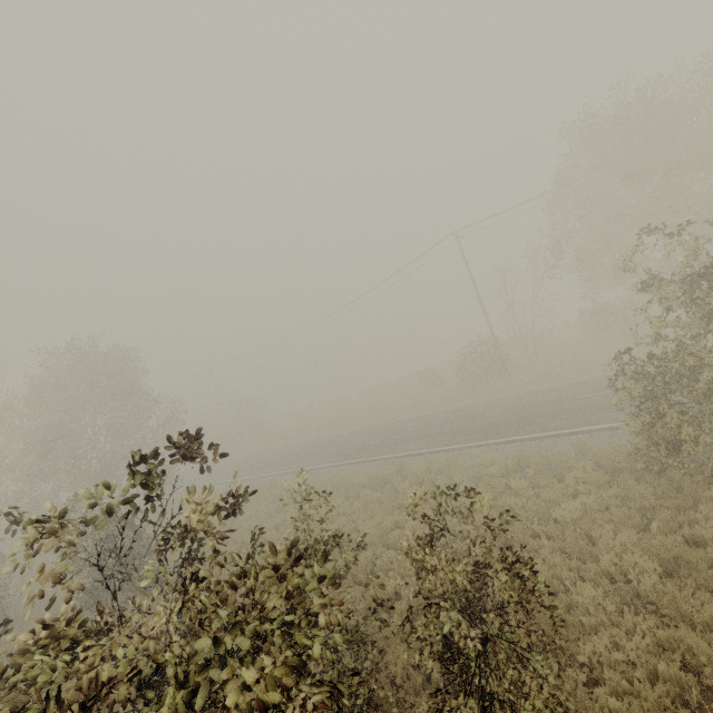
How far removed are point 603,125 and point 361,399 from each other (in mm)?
33787

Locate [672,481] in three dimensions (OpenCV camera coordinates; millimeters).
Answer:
(8133, 3227, 9180)

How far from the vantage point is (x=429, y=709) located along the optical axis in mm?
4254

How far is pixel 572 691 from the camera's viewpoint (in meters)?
5.45

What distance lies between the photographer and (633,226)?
21969 millimetres

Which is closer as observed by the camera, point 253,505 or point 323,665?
point 323,665

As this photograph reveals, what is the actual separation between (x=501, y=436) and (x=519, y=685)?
13053mm

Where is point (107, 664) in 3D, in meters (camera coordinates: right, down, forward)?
(-1.71, 2.12, 2.46)

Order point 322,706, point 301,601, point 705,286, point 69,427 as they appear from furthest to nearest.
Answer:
point 69,427
point 705,286
point 301,601
point 322,706

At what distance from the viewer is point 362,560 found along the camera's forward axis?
10.2 metres

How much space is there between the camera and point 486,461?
1395 cm

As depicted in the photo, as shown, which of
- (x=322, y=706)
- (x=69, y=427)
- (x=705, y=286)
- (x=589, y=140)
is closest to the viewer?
(x=322, y=706)

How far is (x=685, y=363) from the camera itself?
8.62 meters

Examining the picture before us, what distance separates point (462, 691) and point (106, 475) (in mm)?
29660

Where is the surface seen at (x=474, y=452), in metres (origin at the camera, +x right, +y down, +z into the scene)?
(5.26, 4.31, 15.95)

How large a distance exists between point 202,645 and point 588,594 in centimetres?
733

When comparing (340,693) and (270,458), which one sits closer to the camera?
(340,693)

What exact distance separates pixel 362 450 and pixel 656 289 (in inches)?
670

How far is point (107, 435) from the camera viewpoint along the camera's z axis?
998 inches

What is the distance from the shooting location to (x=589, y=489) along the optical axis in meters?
9.90

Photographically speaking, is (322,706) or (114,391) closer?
(322,706)

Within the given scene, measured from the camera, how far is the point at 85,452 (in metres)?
23.7
